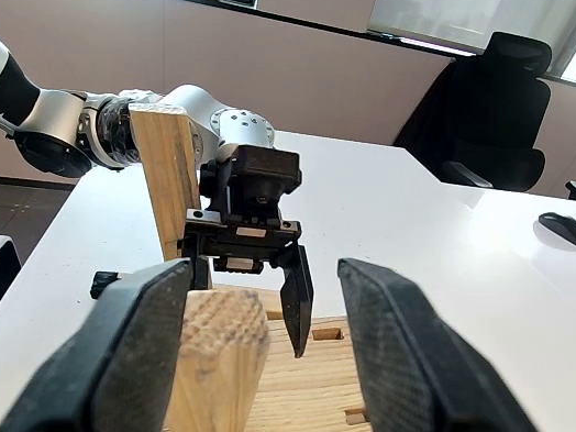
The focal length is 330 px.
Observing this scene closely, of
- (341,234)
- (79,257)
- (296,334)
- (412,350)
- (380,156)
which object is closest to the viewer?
(412,350)

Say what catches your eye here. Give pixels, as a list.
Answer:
- office chair [486,120]

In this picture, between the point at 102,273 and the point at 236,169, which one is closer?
the point at 236,169

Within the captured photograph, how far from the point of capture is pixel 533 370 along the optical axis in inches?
13.73

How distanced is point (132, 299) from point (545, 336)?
485mm

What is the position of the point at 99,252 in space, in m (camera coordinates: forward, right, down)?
(0.394, -0.227, 0.044)

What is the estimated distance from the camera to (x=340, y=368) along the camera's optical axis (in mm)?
284

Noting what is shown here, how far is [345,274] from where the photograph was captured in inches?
3.84

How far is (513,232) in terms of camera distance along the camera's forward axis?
1.931 feet

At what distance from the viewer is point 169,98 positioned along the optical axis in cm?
29.8

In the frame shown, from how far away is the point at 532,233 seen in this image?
59.9cm

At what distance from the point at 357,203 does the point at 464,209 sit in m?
0.208

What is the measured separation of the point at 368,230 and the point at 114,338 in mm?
487

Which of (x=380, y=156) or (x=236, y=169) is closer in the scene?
(x=236, y=169)

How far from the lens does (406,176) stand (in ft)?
2.320

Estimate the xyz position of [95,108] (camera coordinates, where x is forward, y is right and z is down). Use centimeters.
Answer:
(33.5, -19.0, -10.5)

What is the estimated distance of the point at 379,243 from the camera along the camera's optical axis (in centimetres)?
49.7

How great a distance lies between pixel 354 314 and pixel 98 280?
1.094ft
